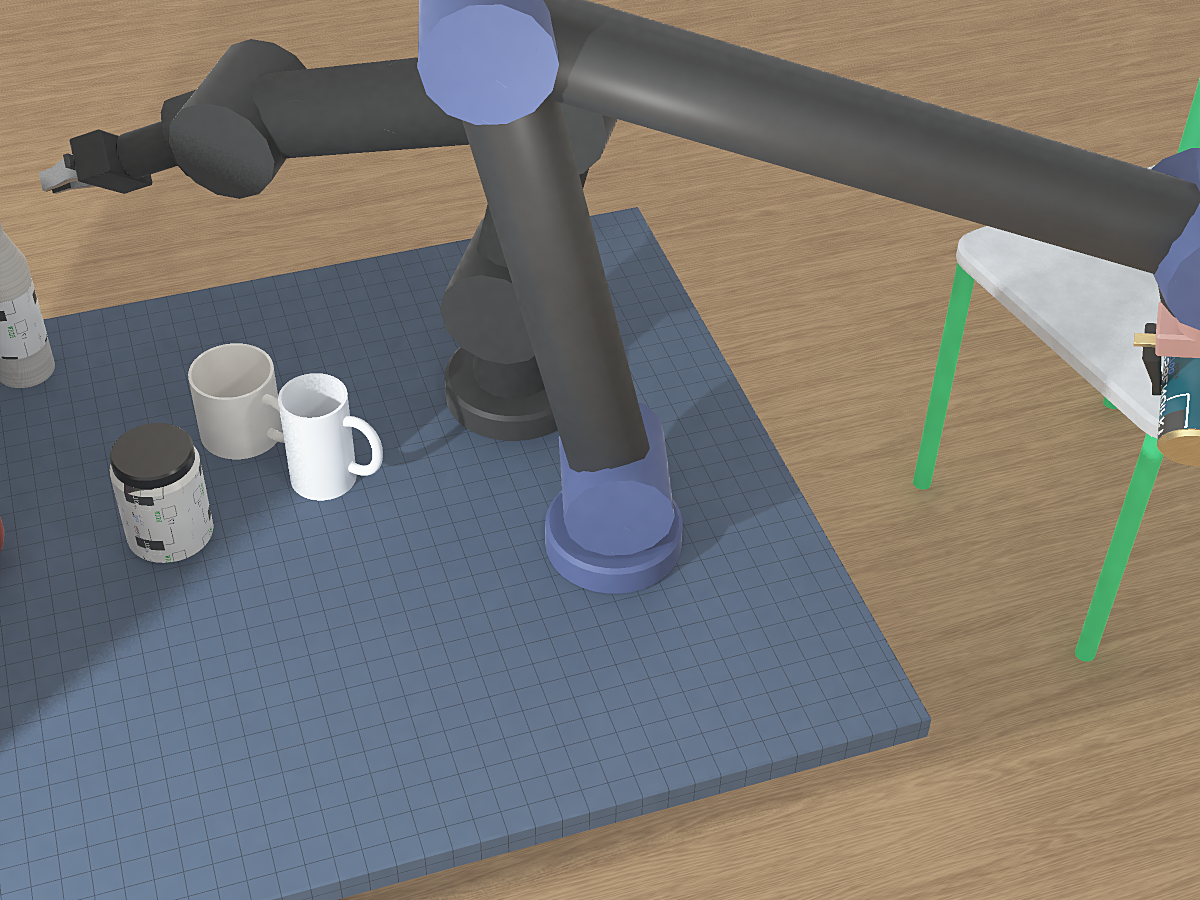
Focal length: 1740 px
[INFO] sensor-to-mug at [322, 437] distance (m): 1.7
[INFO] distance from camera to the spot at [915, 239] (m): 3.1
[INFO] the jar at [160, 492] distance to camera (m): 1.6
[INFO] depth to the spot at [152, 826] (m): 1.4
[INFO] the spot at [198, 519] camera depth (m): 1.6
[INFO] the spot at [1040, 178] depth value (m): 1.3
